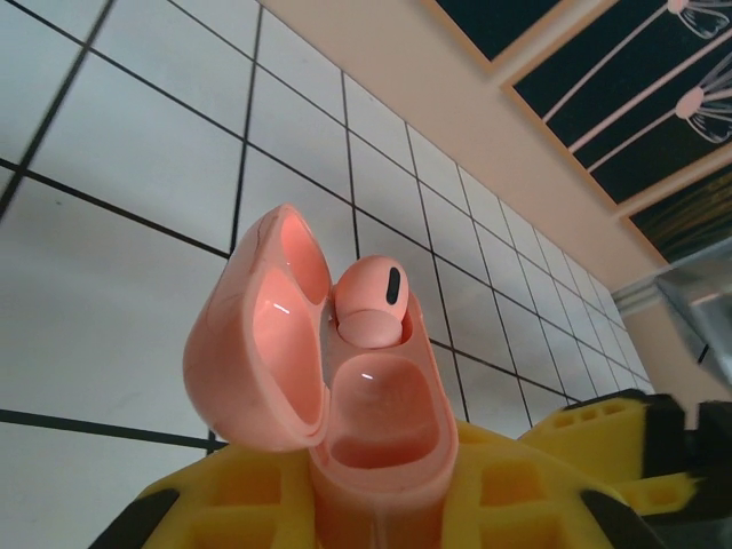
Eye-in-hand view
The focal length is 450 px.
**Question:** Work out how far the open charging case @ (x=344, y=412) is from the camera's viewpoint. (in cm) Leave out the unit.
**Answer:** 7.2

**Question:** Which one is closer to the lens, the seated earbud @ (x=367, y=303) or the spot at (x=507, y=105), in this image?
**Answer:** seated earbud @ (x=367, y=303)

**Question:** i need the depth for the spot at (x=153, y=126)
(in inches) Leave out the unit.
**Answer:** 10.0

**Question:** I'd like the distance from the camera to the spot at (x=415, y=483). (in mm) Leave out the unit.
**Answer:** 58

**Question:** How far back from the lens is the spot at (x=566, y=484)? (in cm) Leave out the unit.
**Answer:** 6.4

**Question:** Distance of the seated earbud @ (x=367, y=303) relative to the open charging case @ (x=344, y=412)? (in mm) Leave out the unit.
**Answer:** 22

